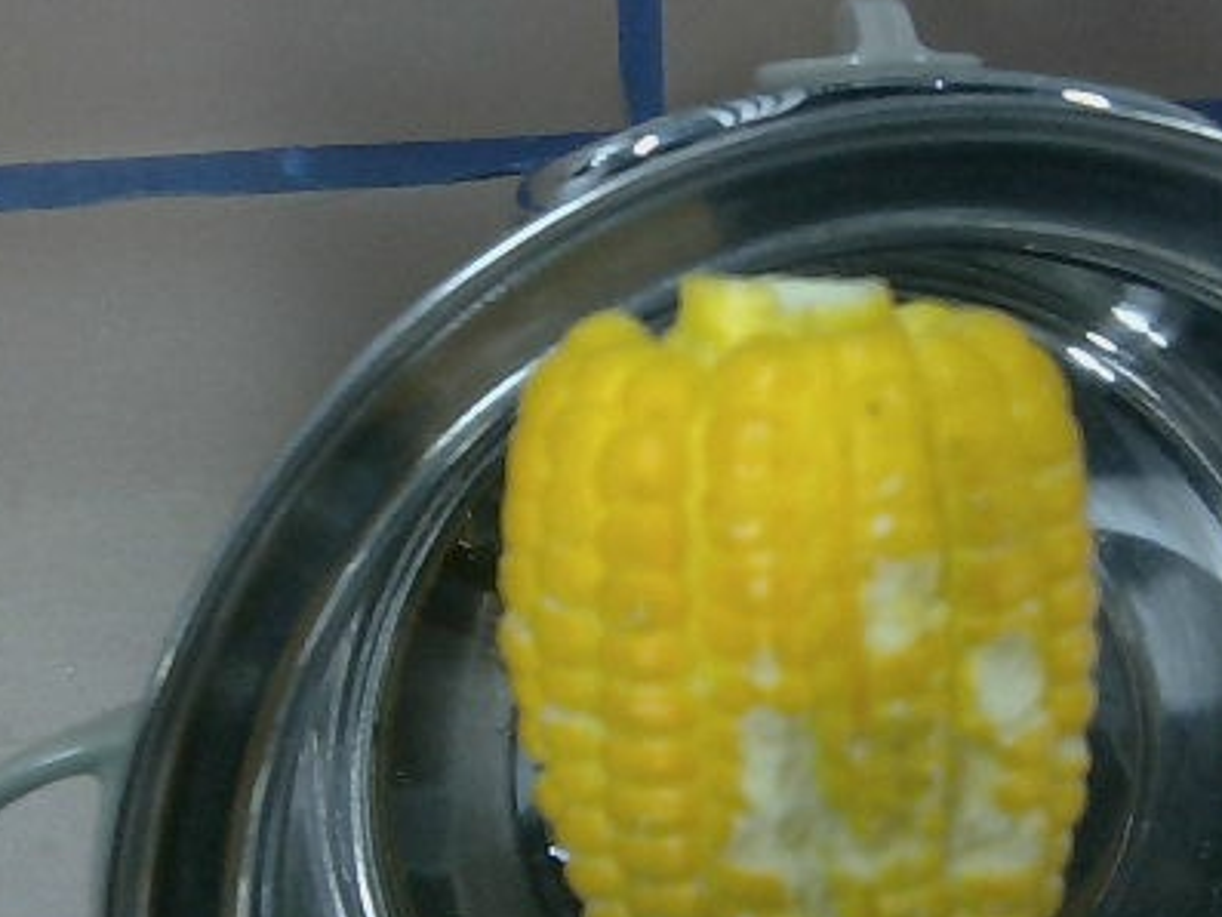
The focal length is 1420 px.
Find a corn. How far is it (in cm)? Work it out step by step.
Location: (795, 638)
Edge pixels: (521, 715), (1088, 715)
Size in the image = 1088 - 521 = 567 px
Real size: about 5.1 cm
Depth = focal length * real size / size in the image = 1420 * 5.1 / 567 = 12.8 cm
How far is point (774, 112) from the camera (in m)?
0.188
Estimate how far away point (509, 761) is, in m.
0.240
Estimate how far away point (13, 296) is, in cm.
30.6
